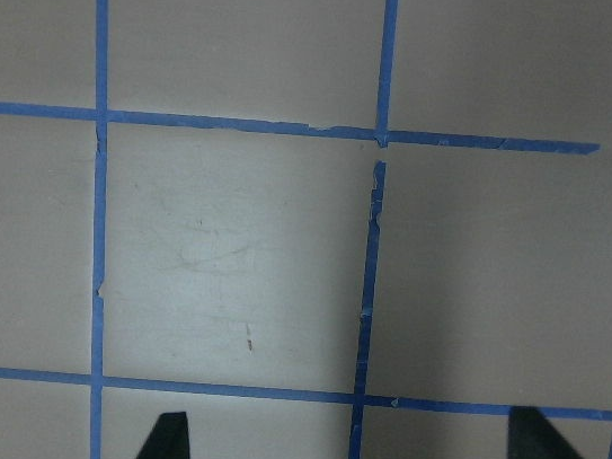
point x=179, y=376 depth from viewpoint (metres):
0.484
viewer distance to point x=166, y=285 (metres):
0.469
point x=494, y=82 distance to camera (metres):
0.432
